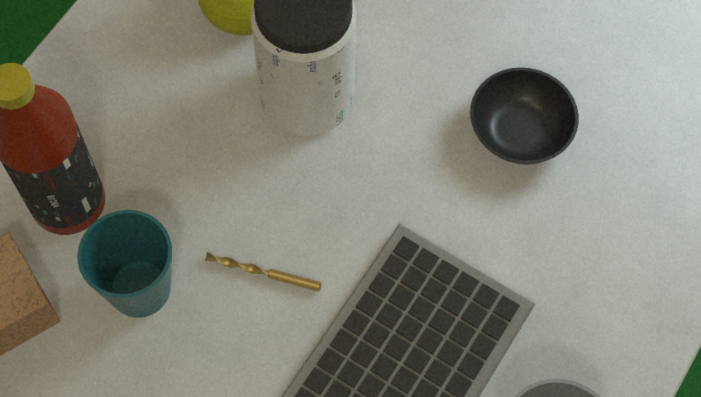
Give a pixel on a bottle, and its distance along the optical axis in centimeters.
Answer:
(47, 155), 87.8 centimeters

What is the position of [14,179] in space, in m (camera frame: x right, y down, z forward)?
(-0.258, -0.014, 0.920)

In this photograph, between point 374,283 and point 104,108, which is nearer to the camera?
point 374,283

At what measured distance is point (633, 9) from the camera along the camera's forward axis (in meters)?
1.104

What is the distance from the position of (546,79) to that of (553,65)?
41 millimetres

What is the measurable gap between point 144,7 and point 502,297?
42.2 cm

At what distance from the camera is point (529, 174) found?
40.72 inches

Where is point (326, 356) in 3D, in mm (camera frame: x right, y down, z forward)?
(-19, 125, 948)

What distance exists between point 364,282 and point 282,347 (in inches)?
3.33

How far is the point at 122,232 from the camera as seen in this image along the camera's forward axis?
950 mm

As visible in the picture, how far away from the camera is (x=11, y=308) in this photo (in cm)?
92.8

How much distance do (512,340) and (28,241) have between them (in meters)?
0.408

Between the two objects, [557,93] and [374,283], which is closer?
[374,283]

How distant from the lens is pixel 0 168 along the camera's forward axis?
1.030m

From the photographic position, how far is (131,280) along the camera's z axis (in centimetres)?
98.6

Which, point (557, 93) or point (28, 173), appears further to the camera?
point (557, 93)

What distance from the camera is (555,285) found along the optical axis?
3.259 ft

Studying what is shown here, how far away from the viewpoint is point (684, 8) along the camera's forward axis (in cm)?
110.5
